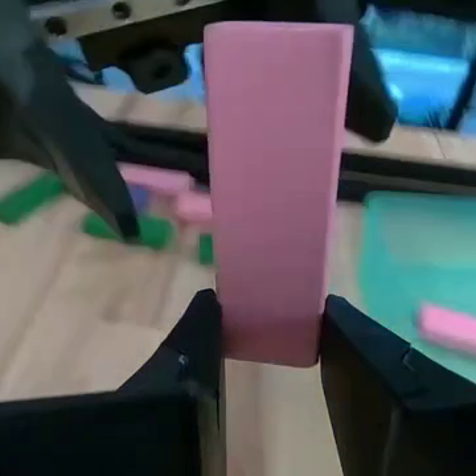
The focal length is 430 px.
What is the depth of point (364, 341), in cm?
7.9
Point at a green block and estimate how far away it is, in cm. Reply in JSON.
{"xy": [11, 209], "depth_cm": 37.2}
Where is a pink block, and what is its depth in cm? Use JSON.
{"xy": [278, 64], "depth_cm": 7.2}
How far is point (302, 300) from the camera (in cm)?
9.6
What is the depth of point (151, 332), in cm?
30.5
